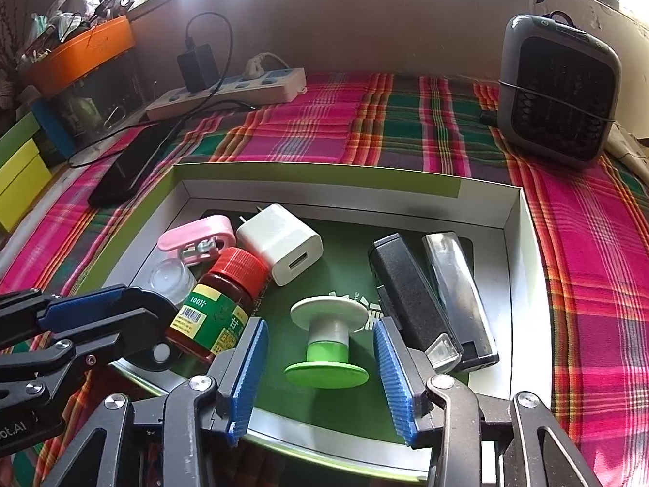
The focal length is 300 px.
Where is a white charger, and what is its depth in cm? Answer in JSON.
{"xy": [284, 243], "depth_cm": 15.3}
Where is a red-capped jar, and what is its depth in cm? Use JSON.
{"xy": [208, 326], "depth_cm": 11.9}
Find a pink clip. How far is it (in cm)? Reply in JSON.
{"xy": [200, 241], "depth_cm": 16.4}
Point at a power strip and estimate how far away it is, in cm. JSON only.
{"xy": [281, 85], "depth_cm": 31.9}
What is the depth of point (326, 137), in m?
0.260
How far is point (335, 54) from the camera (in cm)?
37.0
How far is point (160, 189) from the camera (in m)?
0.195
